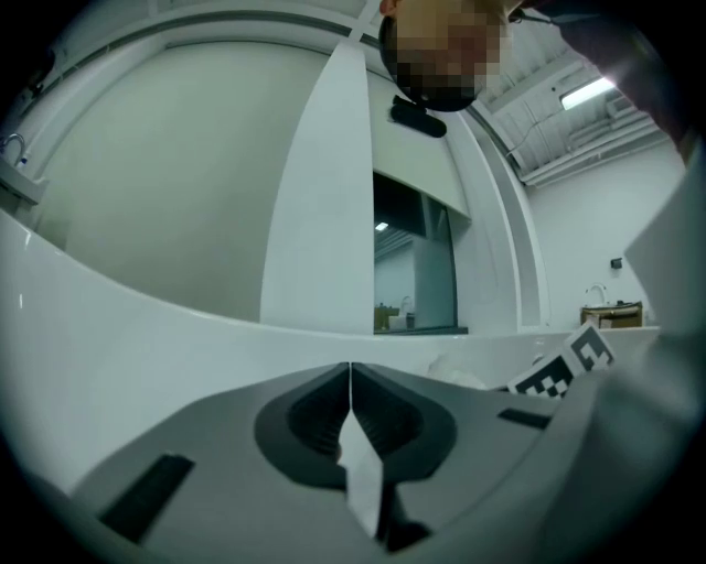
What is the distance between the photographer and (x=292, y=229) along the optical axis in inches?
11.10

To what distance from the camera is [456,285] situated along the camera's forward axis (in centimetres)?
105.3

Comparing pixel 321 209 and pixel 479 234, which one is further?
pixel 479 234

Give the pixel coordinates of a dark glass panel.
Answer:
[414,266]

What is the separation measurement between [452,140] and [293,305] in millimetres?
1747

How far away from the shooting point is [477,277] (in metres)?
0.932

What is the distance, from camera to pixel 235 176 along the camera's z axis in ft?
1.294

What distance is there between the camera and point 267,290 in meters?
0.251

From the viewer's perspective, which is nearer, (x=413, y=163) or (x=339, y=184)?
(x=339, y=184)

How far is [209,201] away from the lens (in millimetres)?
355

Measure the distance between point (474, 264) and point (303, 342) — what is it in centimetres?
113.8

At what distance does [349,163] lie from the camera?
36.1 cm

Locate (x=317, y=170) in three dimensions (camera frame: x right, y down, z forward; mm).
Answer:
(-83, -249, 322)

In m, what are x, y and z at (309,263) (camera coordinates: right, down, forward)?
(-0.080, -0.034, 0.286)

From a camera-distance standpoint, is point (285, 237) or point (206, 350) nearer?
point (206, 350)

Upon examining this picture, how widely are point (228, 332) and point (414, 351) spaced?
12.74 inches

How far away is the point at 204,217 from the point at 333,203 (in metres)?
0.369

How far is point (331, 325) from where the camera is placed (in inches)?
11.29
